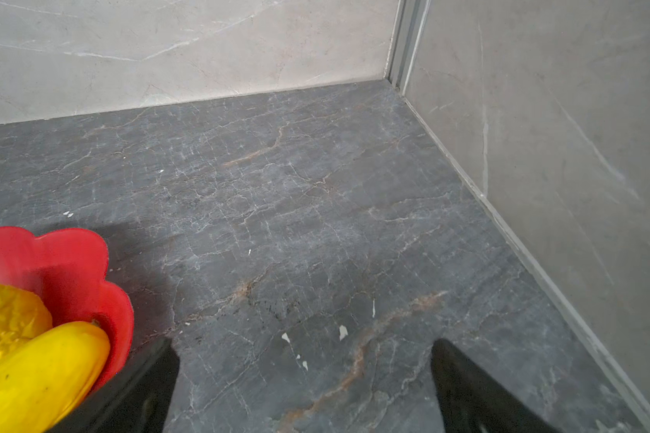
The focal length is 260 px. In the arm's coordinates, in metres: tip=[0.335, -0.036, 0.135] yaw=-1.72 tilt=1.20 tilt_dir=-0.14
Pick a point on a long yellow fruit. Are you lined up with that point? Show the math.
Long yellow fruit: at (31, 388)
Going straight down, the gripper lands at: (310, 397)
Offset right in the picture: about -0.166 m
Offset up in the picture: about 0.000 m
Picture right, in the arm's axes = (cos(yaw), sin(yaw)) = (cos(-1.72), sin(-1.72)) = (-0.149, -0.989)
Picture up, in the arm's axes = (-sin(yaw), cos(yaw)) = (0.989, -0.149)
Move = offset right * picture right + offset up * picture up = -0.166 * (-0.149, -0.989) + 0.000 * (0.989, -0.149) = (0.025, 0.164) m
Target = tip + move = (0.335, -0.036) + (0.025, 0.164) = (0.360, 0.128) m
Distance to move = sqrt(0.025^2 + 0.164^2) = 0.166 m
Lined up (within 0.02 m)? 0.166 >= 0.02, so no
